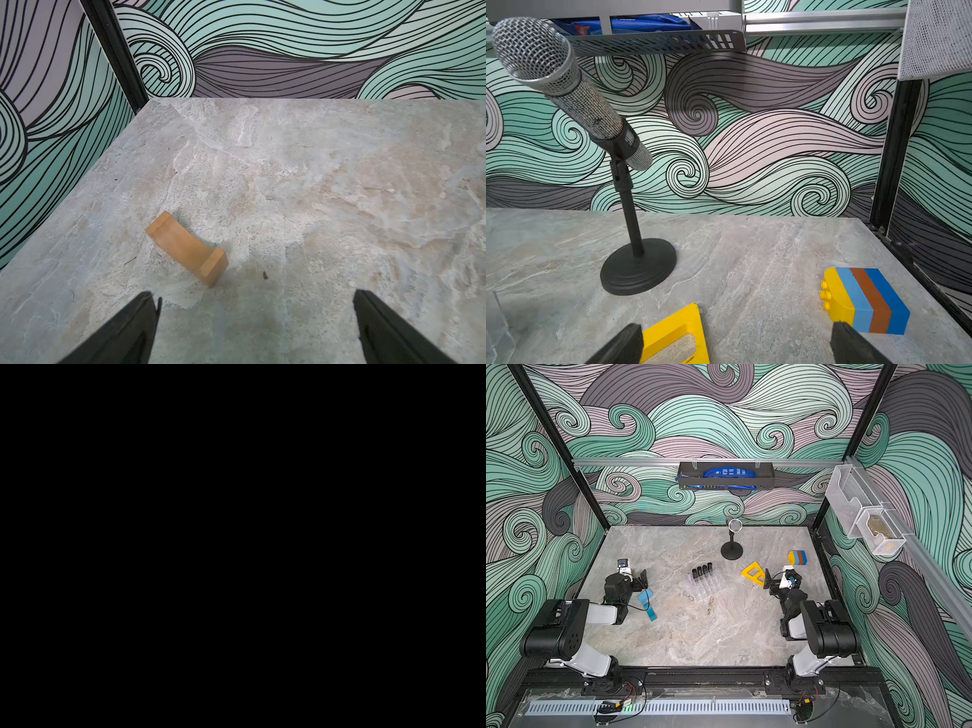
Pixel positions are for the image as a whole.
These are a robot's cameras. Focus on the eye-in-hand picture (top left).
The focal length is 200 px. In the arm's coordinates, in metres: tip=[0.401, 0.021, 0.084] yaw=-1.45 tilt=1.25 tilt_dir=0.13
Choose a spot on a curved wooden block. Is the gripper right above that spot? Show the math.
Curved wooden block: pixel (186, 252)
Going straight down, the gripper lands at: (260, 338)
Error right in the image ~ -0.064 m
Error up in the image ~ 0.058 m
Image right, in the arm's axes = (cos(yaw), sin(yaw)) = (cos(-1.45), sin(-1.45)) = (0.121, -0.993)
Image up, in the arm's axes = (-sin(yaw), cos(yaw)) = (0.993, 0.121)
Move = error right * image right + error up * image up = -0.064 * (0.121, -0.993) + 0.058 * (0.993, 0.121) = (0.050, 0.071) m
Target = tip + move = (0.401, 0.021) + (0.050, 0.071) = (0.451, 0.092) m
Length of the move = sqrt(0.050**2 + 0.071**2) = 0.087 m
Lined up (within 0.02 m)? 0.087 >= 0.02, so no
